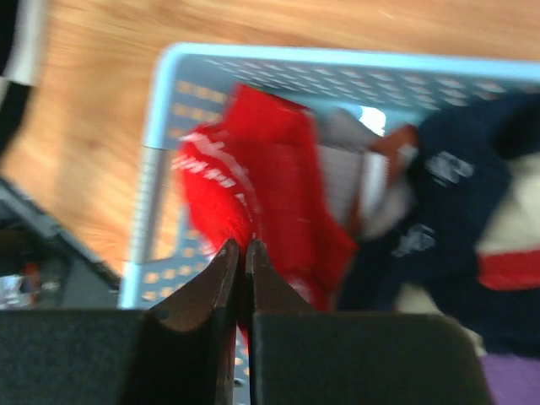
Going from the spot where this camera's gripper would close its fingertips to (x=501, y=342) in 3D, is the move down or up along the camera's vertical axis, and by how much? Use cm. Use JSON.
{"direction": "down", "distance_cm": 4.0}

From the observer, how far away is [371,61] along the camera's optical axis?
0.156 meters

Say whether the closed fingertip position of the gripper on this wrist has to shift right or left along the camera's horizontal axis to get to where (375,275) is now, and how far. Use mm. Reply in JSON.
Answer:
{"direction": "right", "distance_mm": 64}

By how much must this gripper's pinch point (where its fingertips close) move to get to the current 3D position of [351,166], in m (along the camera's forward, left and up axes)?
(0.053, -0.055, 0.039)

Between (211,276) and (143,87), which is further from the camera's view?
(143,87)

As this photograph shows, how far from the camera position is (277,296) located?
0.087m

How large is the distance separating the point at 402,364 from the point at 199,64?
22.4 centimetres

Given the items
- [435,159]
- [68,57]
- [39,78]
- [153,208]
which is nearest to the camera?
[435,159]

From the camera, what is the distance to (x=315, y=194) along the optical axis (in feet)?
0.630

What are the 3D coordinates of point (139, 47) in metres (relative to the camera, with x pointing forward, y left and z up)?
(0.354, 0.130, 0.154)

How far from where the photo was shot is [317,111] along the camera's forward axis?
0.836ft

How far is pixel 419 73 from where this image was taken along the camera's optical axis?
0.150 m

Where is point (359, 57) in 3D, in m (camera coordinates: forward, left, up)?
(0.158, -0.039, 0.063)

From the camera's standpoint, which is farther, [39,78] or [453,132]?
[39,78]

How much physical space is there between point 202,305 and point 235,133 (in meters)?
0.163

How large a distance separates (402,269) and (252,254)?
0.091 m

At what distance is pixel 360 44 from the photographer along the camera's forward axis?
0.241 m

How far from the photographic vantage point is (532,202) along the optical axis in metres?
0.149

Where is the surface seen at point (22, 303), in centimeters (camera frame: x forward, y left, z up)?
(48.8, 34.2, -14.0)

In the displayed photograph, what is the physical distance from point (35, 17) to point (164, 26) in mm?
222

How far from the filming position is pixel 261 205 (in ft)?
0.554

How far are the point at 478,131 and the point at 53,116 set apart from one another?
46.4 centimetres

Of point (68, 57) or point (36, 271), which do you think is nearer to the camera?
point (68, 57)

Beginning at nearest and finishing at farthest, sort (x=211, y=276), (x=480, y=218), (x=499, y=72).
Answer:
(x=211, y=276), (x=499, y=72), (x=480, y=218)

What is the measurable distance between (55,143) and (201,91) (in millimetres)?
299

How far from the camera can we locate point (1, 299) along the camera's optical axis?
0.527 metres

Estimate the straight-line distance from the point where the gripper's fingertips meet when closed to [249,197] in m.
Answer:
0.023
